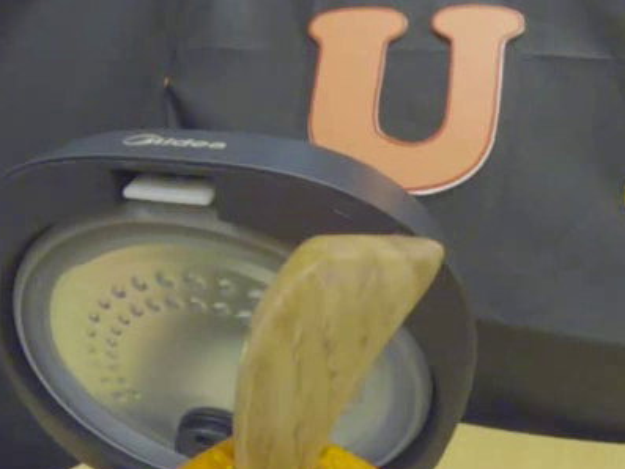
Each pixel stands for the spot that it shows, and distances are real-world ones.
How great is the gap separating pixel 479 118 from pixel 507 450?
504 mm

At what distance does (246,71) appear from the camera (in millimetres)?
837

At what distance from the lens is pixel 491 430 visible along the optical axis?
2.157ft

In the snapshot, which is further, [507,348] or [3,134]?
[3,134]

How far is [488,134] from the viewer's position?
66.3cm

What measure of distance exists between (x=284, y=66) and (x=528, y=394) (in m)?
0.68

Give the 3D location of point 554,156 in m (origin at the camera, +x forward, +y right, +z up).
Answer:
(0.614, 0.314, 0.115)

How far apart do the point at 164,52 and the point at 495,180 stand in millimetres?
651

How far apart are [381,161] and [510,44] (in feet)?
0.89

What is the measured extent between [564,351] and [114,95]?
2.819ft

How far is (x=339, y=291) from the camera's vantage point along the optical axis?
96 mm

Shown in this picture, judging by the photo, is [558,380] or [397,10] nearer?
[558,380]

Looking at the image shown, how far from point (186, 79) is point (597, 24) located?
2.240 ft

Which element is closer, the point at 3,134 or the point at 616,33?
the point at 616,33

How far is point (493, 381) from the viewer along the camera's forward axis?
681 mm

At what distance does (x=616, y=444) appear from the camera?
0.58 metres

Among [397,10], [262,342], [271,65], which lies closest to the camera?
[262,342]

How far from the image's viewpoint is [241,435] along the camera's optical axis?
0.10m

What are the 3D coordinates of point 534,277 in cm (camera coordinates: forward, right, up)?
(63.5, 29.2, -6.1)

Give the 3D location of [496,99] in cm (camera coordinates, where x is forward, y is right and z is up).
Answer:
(65.3, 25.2, 20.7)

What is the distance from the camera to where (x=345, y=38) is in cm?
77.0

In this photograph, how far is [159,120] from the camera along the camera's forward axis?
0.92m

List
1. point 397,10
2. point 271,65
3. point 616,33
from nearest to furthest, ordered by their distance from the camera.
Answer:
point 616,33
point 397,10
point 271,65
